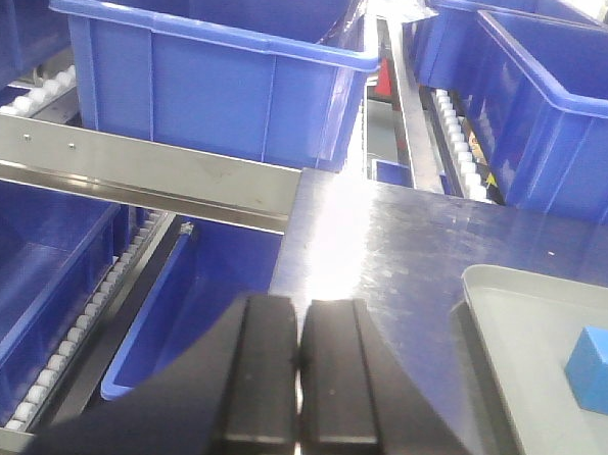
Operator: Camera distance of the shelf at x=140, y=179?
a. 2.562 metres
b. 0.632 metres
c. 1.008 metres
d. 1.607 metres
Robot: b
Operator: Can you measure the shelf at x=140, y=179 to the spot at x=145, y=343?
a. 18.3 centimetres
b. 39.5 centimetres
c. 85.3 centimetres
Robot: b
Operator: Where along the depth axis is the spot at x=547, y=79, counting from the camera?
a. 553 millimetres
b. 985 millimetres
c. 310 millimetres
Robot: a
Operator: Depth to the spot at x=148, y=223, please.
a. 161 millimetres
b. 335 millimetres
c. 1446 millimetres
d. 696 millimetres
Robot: c
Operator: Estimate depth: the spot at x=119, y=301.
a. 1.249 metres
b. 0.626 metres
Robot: a
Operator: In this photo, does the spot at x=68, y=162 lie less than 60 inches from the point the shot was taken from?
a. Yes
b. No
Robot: a
